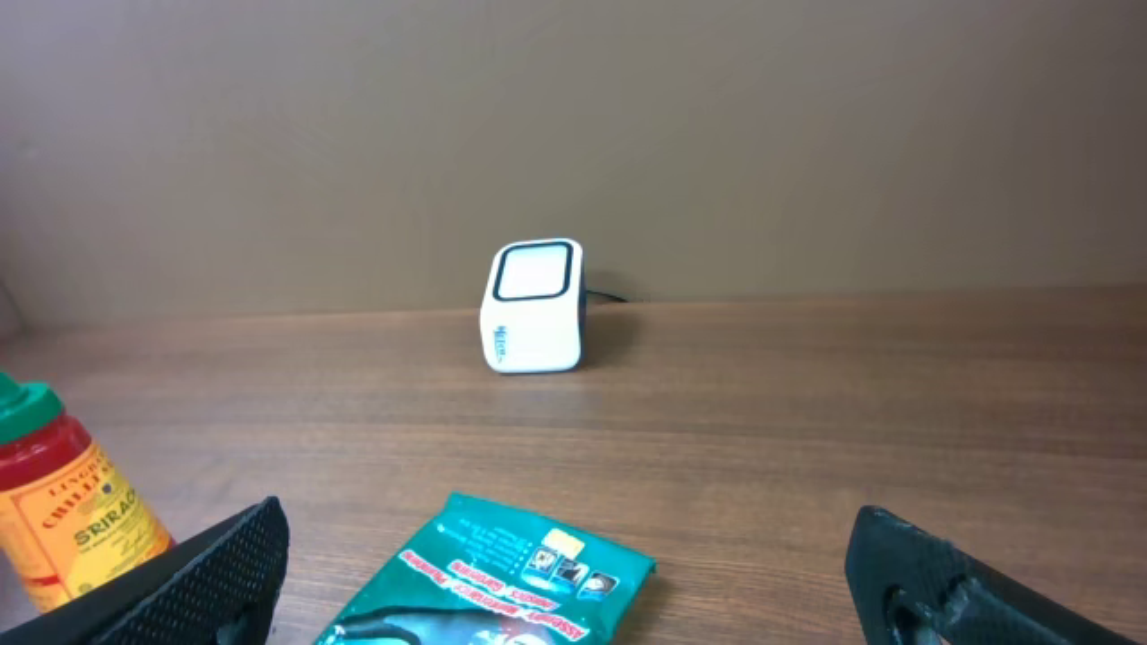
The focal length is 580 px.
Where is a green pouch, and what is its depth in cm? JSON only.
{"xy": [499, 579], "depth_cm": 30.2}
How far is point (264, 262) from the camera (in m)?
0.732
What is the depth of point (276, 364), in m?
0.624
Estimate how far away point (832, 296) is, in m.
0.586
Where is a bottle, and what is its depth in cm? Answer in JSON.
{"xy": [81, 531], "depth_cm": 27.0}
